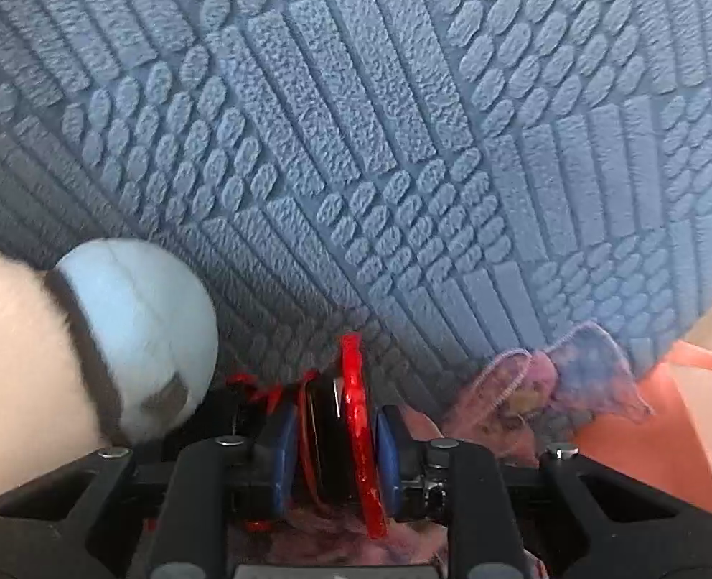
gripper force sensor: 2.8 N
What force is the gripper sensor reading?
The gripper force sensor reads 2.8 N.
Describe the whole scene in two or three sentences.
A black two-jaw gripper at the bottom of the view has a glossy black object with bright red edges between its fingers. A rounded light blue and cream item with a dark band is on the left, while sheer pink material and a flat-sided orange item are on the right. A blue surface embossed with stripes and small ovals fills the background.
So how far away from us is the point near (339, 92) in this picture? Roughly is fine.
About 145 mm.
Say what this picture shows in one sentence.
A robot gripper is closed around a shiny red and black object, with a light blue rounded item, some sheer pink material and an orange item nearby against a blue textured surface.
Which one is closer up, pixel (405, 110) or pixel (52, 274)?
Pixel (52, 274) sits closer.
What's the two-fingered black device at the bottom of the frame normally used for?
It's a gripper, used for grasping and holding objects so they can be picked up and moved.
